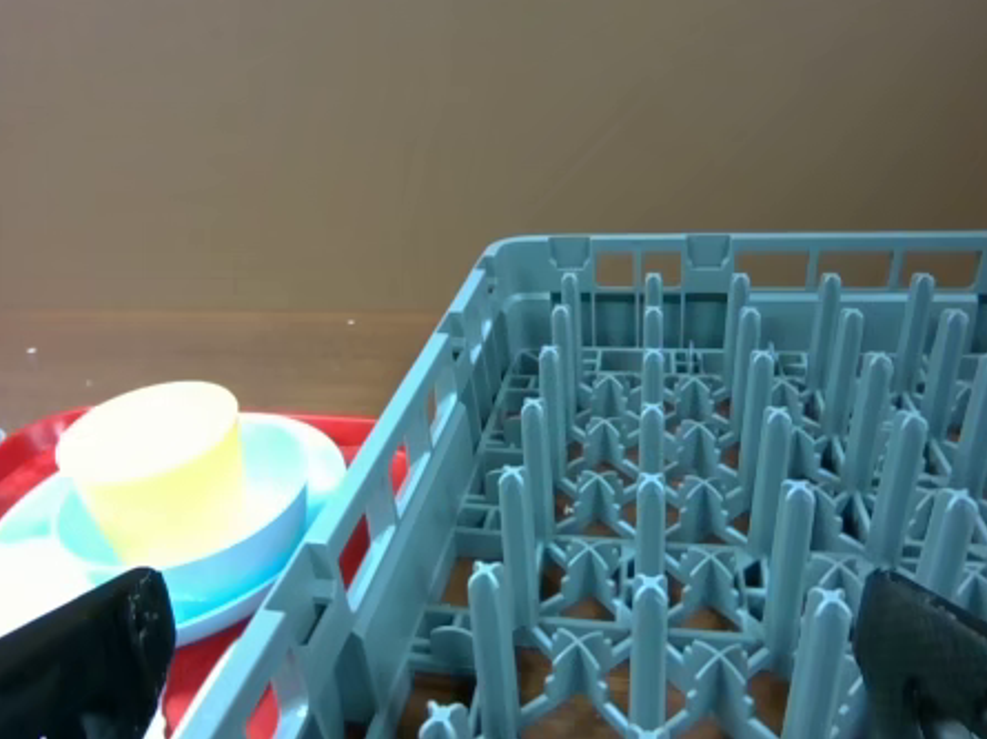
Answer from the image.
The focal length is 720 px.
Would turning the camera right reduce the error in centring the blue bowl at (291,453)?
No.
Would panning the wrist camera slightly right bring the blue bowl at (291,453) nearer the image centre?
No.
